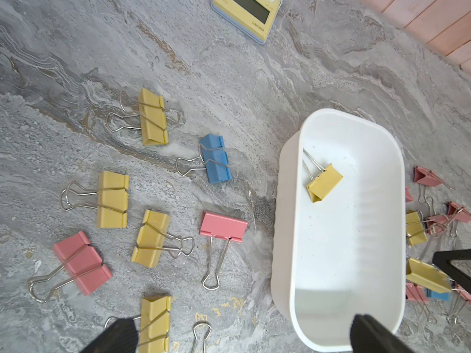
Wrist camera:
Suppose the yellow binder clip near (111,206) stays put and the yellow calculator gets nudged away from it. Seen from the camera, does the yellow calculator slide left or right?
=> Right
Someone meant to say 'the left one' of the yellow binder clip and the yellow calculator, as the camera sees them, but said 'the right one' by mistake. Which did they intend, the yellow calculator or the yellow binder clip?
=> The yellow binder clip
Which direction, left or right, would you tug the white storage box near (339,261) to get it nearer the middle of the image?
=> Left
